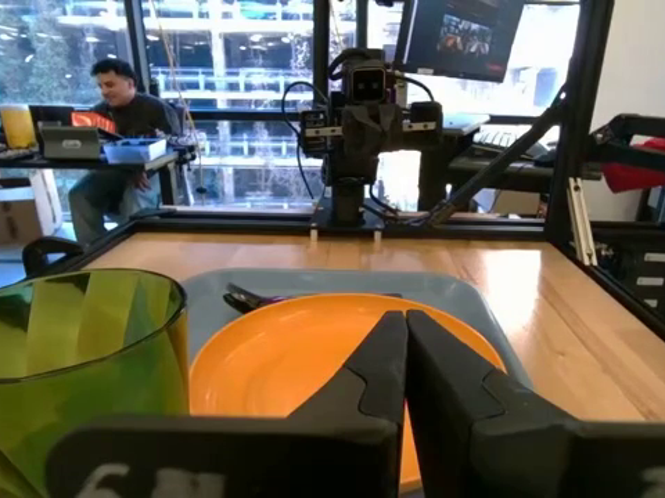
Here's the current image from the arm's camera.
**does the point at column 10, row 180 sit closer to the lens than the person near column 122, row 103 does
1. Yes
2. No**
2.

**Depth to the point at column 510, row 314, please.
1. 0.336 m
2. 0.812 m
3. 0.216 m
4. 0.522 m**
4.

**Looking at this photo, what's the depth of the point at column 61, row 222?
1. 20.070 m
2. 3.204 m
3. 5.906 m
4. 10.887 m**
2.

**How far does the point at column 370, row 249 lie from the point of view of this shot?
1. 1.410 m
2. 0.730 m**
2.

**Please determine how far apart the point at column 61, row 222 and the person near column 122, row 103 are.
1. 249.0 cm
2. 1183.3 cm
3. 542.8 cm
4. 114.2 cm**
4.

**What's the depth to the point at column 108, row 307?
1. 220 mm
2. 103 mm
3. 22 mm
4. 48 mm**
1.

